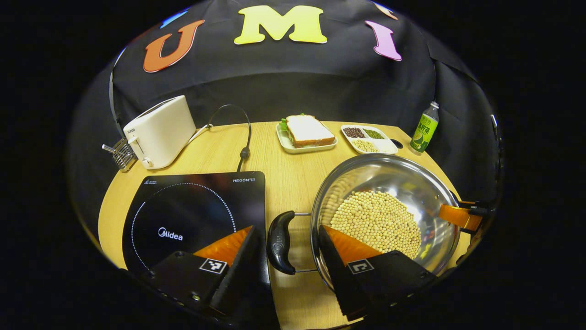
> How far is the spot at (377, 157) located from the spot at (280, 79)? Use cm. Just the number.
45.5
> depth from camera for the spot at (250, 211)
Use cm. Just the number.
17.1
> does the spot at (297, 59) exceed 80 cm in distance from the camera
No
